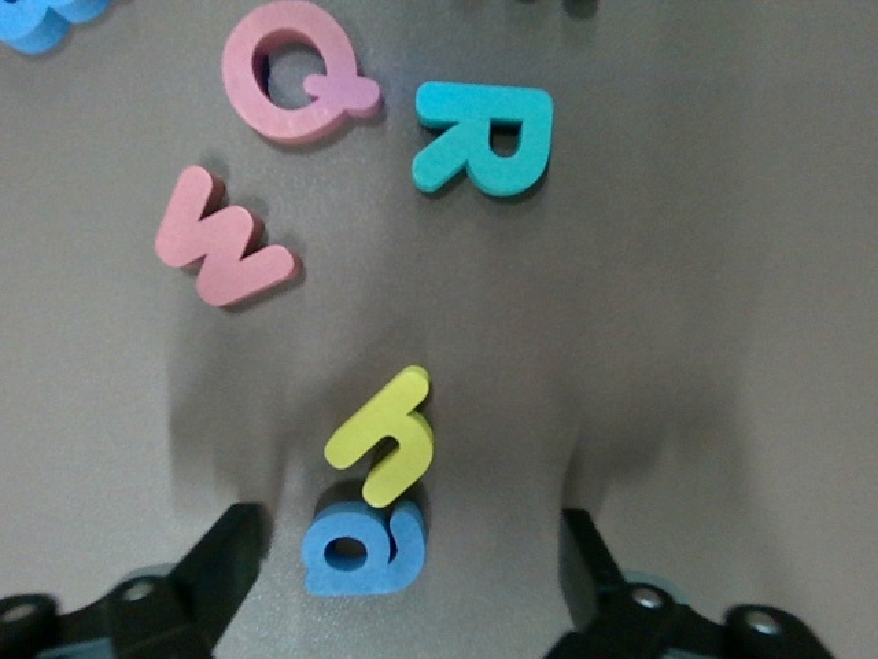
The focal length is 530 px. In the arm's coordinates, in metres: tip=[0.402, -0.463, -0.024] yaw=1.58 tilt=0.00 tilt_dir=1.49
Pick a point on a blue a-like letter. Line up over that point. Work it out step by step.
Blue a-like letter: at (365, 547)
Spot straight below the gripper: (409, 536)
Error right in the picture: about -0.011 m
Error up in the picture: about 0.004 m
Picture right, in the arm's axes = (cos(yaw), sin(yaw)) = (cos(1.58), sin(1.58)) = (-0.009, 1.000)
Picture up, in the arm's axes = (-sin(yaw), cos(yaw)) = (-1.000, -0.009)
Move = error right * picture right + error up * picture up = -0.011 * (-0.009, 1.000) + 0.004 * (-1.000, -0.009) = (-0.004, -0.011) m
New position = tip + move = (0.402, -0.463) + (-0.004, -0.011) = (0.398, -0.474) m
Distance to move = sqrt((-0.004)^2 + (-0.011)^2) = 0.012 m
Lined up before the move (within 0.02 m)? 0.012 < 0.02, so yes
